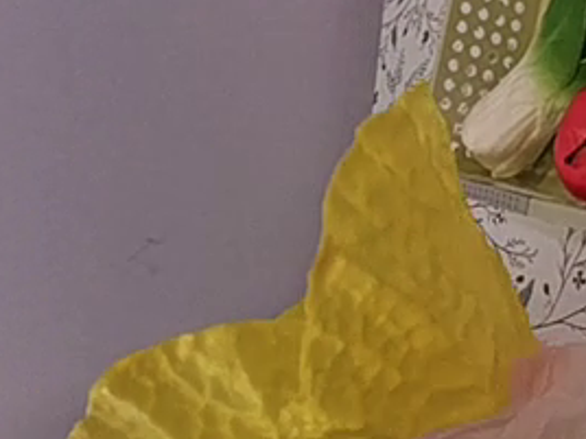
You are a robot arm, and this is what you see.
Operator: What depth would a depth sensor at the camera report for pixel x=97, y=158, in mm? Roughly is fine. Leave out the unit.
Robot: 751
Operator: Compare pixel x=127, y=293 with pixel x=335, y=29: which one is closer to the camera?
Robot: pixel x=127, y=293
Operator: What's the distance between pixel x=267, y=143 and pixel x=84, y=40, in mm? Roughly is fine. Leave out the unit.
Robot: 231
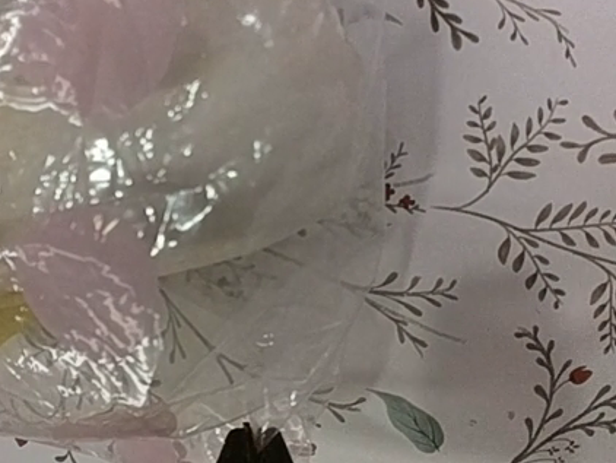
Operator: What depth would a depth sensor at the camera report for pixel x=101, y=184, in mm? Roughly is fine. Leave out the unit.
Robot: 163
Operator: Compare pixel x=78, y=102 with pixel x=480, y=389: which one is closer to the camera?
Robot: pixel x=480, y=389
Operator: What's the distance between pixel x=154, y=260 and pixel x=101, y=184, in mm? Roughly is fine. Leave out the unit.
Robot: 34
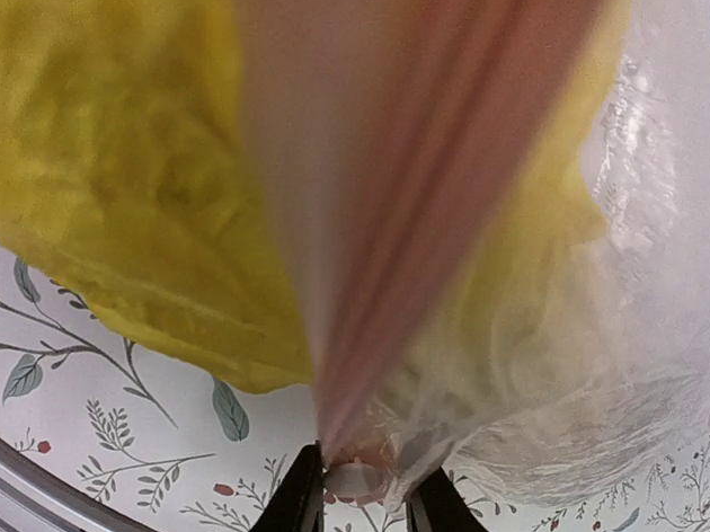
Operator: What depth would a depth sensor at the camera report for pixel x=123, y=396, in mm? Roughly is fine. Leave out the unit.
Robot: 131
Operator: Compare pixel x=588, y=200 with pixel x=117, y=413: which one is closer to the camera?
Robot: pixel x=117, y=413
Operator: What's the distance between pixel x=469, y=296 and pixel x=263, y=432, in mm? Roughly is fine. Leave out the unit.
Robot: 102
